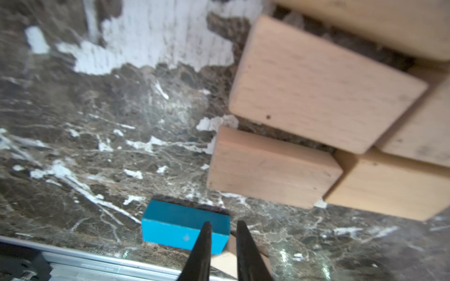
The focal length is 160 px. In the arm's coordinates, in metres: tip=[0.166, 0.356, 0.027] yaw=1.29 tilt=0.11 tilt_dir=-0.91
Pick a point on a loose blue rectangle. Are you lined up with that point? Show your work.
Loose blue rectangle: pixel (185, 226)
Going straight down, the gripper lands at: (226, 202)
Gap right in the picture ≈ -0.027 m
Gap up in the picture ≈ -0.009 m
Picture right, in the arm's axes = (cos(yaw), sin(yaw)) = (cos(1.29), sin(1.29)) = (0.277, 0.961)
Picture up, in the arm's axes = (-sin(yaw), cos(yaw)) = (-0.961, 0.277)
Move = gap right · picture right + gap up · picture up = -0.027 · (0.277, 0.961) + (-0.009) · (-0.961, 0.277) = (0.001, -0.028) m
Target = tip + move = (0.166, 0.356) + (0.001, -0.028) = (0.167, 0.328) m
Distance to move = √(0.001² + (-0.028)²) = 0.028 m
Lined up (within 0.02 m)? 0.028 ≥ 0.02, so no
